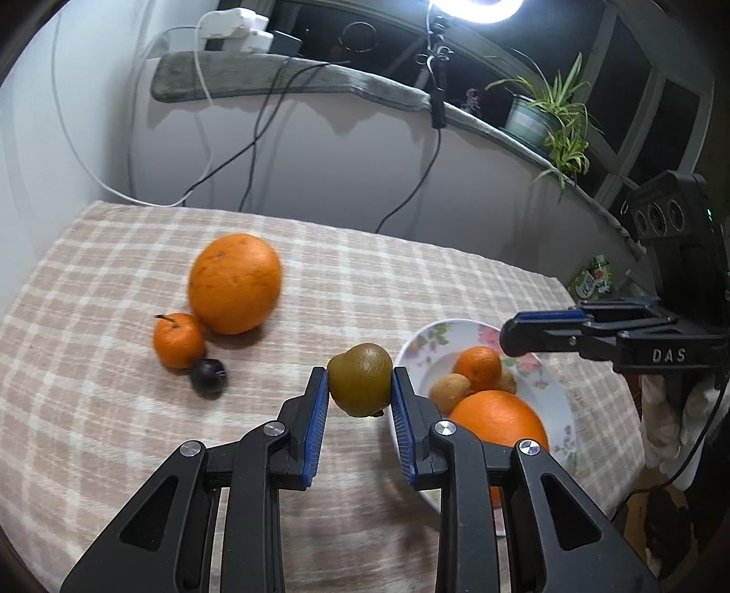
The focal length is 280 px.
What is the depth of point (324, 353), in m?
0.207
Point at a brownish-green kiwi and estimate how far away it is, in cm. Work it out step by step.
Position in the image: (361, 379)
Edges: (328, 380), (391, 380)
Size in the image = 391 - 328 = 63 px
True size ≈ 2.7 cm
Distance from the camera = focal length * true size / size in the image = 280 * 2.7 / 63 = 12.0 cm
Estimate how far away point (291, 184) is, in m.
0.431
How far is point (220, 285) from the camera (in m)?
0.159
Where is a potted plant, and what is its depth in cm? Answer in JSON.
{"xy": [543, 119], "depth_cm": 40.2}
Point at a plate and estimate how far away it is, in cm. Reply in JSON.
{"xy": [420, 338], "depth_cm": 20.2}
